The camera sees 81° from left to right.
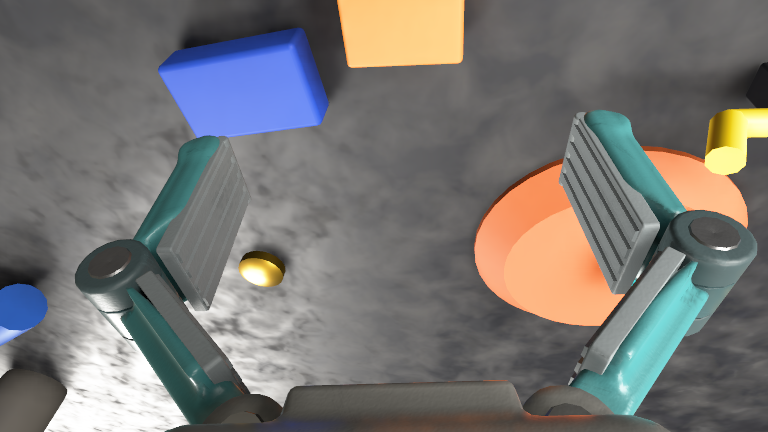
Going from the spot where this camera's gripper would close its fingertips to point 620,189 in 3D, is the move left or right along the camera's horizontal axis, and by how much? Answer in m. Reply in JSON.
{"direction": "right", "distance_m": 0.048}

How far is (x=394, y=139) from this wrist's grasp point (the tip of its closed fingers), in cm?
22.2

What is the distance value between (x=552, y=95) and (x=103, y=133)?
1.182 ft

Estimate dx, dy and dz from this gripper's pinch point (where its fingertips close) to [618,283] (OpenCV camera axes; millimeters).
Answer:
(50, 33, -30)

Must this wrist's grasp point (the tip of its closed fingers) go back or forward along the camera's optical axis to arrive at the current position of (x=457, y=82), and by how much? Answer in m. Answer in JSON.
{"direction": "forward", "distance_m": 0.179}

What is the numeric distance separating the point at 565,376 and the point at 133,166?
1.784 ft

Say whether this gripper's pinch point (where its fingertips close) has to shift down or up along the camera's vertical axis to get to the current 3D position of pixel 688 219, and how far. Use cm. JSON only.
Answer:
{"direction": "down", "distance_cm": 1.8}

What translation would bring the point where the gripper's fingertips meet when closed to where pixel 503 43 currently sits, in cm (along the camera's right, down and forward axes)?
(7.2, -9.3, 15.6)

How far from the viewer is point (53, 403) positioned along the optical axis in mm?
770

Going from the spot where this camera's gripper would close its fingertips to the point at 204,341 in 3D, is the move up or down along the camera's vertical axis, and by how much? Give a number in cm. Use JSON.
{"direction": "down", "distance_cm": 4.0}

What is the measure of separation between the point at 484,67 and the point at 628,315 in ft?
0.84

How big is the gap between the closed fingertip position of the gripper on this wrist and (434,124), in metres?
0.21

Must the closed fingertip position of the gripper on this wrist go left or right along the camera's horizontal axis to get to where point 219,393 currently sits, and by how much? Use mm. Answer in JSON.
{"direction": "left", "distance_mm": 34}

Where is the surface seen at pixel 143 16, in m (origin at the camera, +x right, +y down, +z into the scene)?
(-0.163, -0.135, 0.307)

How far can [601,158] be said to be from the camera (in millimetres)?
109

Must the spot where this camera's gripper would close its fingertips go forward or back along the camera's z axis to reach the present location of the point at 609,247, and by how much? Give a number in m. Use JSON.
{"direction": "back", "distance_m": 0.029}

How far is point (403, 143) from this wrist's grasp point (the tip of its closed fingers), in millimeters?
223

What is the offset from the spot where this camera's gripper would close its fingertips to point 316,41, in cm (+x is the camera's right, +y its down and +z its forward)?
(-5.0, -10.0, 17.0)

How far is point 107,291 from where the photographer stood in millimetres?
91

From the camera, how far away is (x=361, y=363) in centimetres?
61.2
